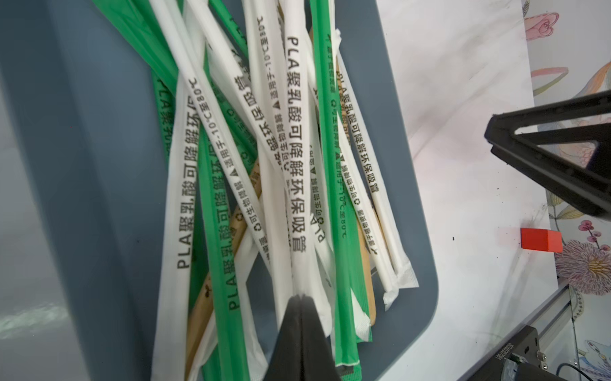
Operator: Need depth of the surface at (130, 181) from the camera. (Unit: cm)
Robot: 11.2cm.
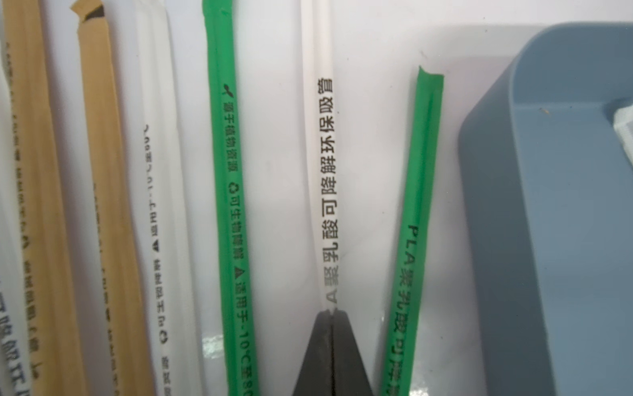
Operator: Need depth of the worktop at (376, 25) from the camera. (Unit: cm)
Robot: 11.7cm.
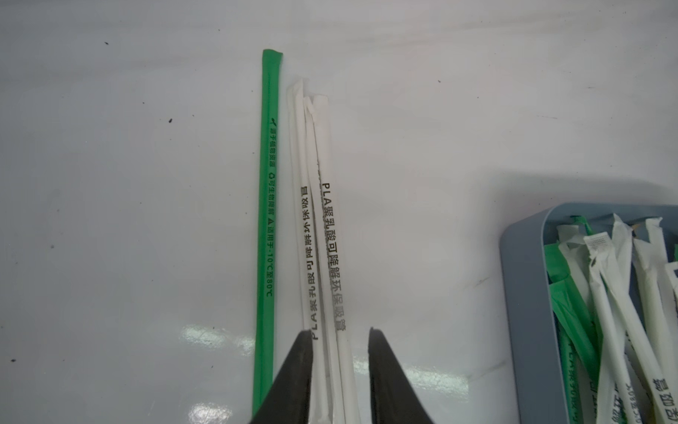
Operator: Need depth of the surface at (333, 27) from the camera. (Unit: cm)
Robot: 20.4cm.
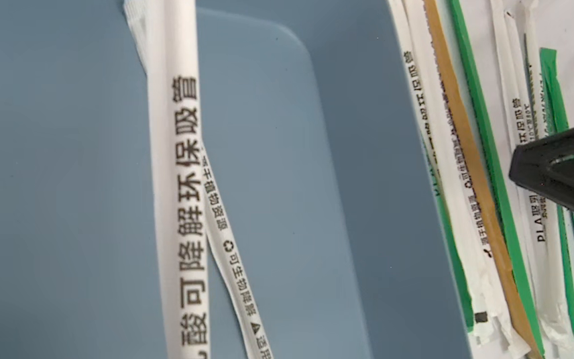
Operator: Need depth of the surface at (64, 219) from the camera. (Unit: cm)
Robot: 13.4cm.
